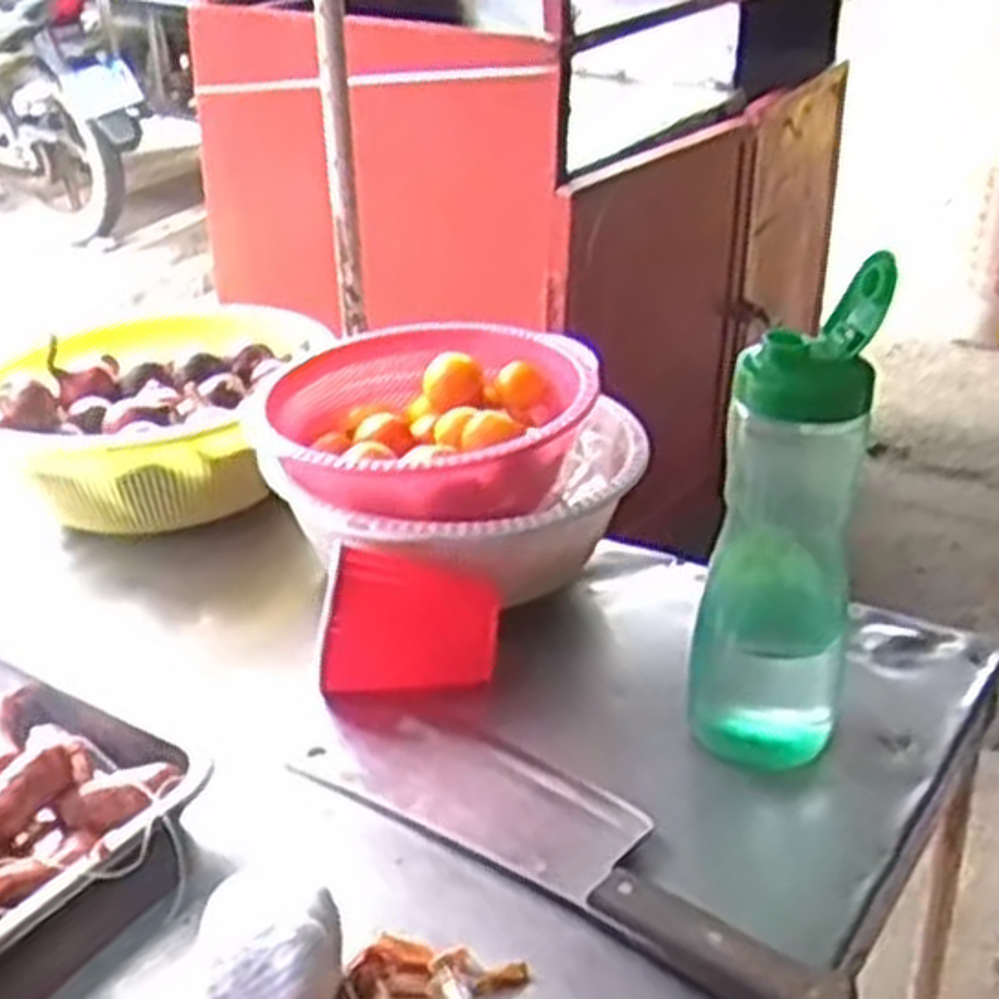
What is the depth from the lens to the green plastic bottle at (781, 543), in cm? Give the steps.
Opposite edges: (875, 251), (800, 765)
Physical size parallel to the image plane ≈ 29.7 cm
Size in the image = √((875 - 800)² + (765 - 251)²) = 519 px
Focal length ≈ 1350 px
Depth = focal length · physical size / size in the image = 1350 · 29.7 / 519 = 77.3 cm
